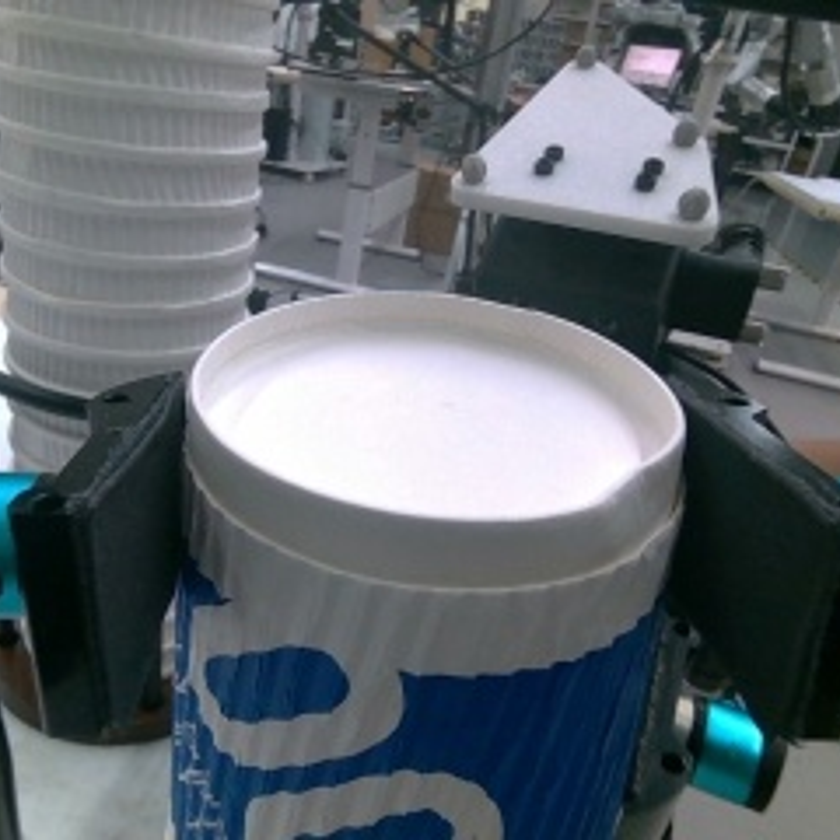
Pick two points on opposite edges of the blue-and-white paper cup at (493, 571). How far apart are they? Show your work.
Physical size ≈ 5.3 cm
Edges: (192, 560), (664, 578)
Apparent size = √((664 - 192)² + (578 - 560)²) = 472 px
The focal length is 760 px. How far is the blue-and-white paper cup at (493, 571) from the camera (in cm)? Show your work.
Depth = focal length · physical size / apparent size = 760 · 5.3 / 472 = 8.5 cm
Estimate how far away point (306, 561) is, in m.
0.075
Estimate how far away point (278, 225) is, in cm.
356.9
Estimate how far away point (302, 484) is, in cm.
7.5
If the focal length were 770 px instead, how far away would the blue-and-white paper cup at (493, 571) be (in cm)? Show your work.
Depth = focal length · physical size / apparent size = 770 · 5.3 / 472 = 8.6 cm
